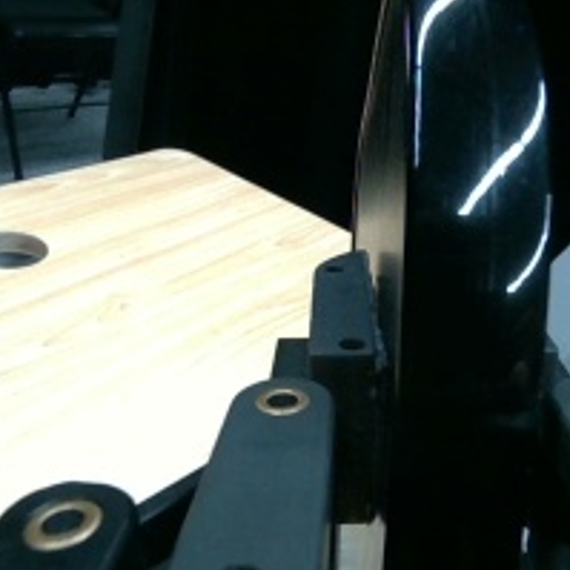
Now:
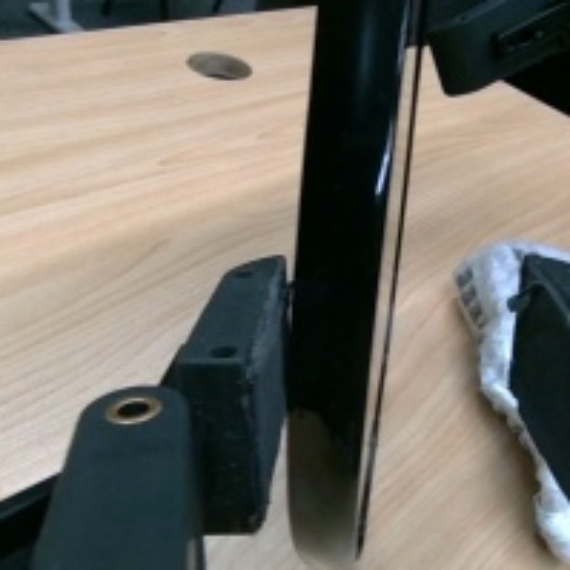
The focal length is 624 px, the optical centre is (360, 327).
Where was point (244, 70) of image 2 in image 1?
[40, 249]
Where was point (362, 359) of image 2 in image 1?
moved
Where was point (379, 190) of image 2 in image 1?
moved
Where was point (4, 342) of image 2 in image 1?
out of view
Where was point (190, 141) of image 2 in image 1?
out of view
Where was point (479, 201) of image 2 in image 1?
hidden
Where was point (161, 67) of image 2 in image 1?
out of view
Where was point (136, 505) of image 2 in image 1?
on the gripper
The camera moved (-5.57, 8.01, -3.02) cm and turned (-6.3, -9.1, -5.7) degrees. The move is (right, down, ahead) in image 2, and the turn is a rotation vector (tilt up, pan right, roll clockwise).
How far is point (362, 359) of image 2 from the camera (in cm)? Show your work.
In image 1: it moved, so can't triangulate
Estimated depth: about 10.2 cm
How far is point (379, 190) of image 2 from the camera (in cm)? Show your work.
In image 1: it moved, so can't triangulate
Estimated depth: about 9.4 cm
